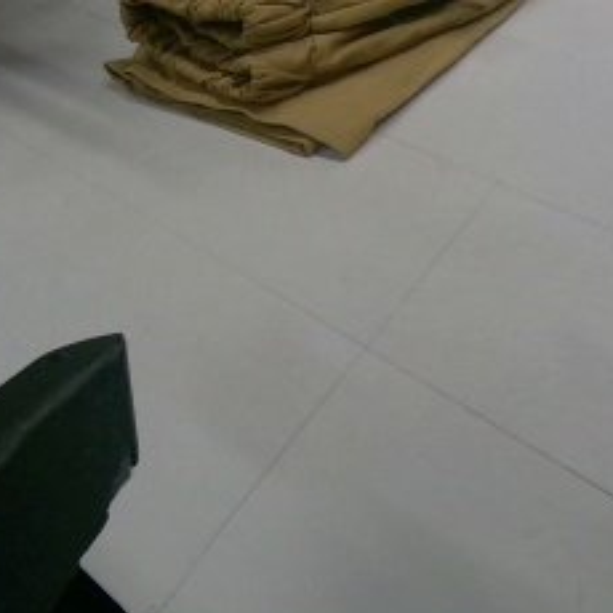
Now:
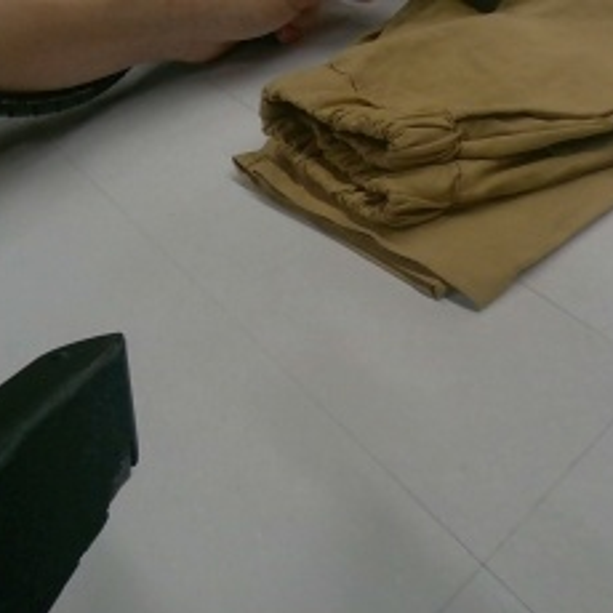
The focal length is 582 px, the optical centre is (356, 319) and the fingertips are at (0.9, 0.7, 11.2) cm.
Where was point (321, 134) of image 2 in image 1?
[184, 32]
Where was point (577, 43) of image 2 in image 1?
out of view
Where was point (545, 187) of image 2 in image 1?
[393, 54]
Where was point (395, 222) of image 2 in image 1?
[262, 97]
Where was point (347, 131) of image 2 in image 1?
[206, 22]
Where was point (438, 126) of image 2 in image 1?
[287, 4]
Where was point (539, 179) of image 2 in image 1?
[387, 46]
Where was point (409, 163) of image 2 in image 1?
[266, 41]
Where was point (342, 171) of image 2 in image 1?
[208, 62]
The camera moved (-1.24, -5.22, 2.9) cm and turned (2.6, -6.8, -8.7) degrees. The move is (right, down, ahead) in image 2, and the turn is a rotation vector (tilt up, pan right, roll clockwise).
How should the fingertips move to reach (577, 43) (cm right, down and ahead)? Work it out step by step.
Match in image 1: out of view, so can't triangulate
Depth by eye ≈ 30.2 cm
Right of the camera ≈ 11.6 cm
Down from the camera ≈ -14.4 cm
From the fingertips = (right, down, depth) - fingertips = (11.6, -14.4, 30.2) - (0.9, 0.7, 11.2) = (10.7, -15.1, 19.0) cm
Between the fingers? no
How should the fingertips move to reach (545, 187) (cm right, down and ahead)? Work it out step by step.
Match in image 1: (393, 54)
Lens distortion: small
Corrected for the turn = (393, 54) rotated by (-2.6, 6.8, 8.7) degrees = (500, 94)
Parallax in y = 94 - 187 = -93 px
Pixels from centre = 94 - 319 = -225 px
Depth = (focal length × move down - pixels from centre × move ahead) / parallax = (582 × (-5.22) - (-225) × 2.9) / (-93) = (-3038.04 - (-652.5)) / (-93) = -2385.54 / (-93) = 25.7 cm
Right of the camera = (x - centre x) × depth / focal length = (545 - 356) × 25.7 / 582 = 8.3 cm
Down from the camera = (y - centre y) × depth / focal length = (187 - 319) × 25.7 / 582 = -5.8 cm
From the fingertips = (right, down, depth) - fingertips = (8.3, -5.8, 25.7) - (0.9, 0.7, 11.2) = (7.4, -6.5, 14.5) cm
Between the fingers? no
